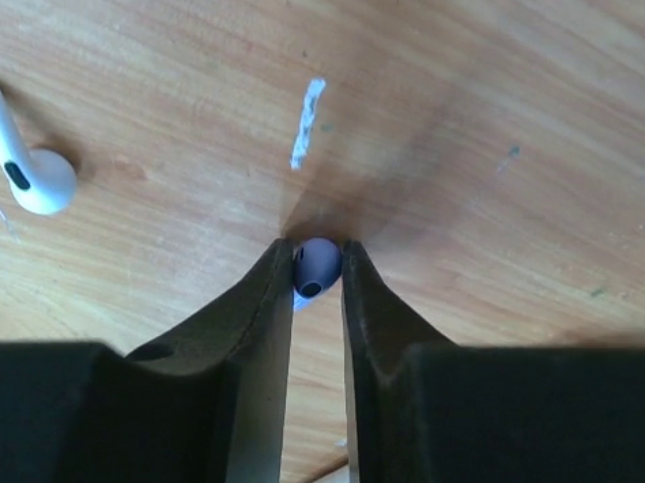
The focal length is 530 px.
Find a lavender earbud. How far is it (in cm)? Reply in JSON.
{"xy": [316, 265], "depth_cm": 14.2}
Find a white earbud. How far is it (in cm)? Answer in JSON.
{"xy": [26, 169], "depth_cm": 11.8}
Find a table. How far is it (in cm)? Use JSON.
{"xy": [523, 26], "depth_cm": 10.8}
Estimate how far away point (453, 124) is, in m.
0.12
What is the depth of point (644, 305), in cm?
17.0
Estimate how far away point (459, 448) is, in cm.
3.0
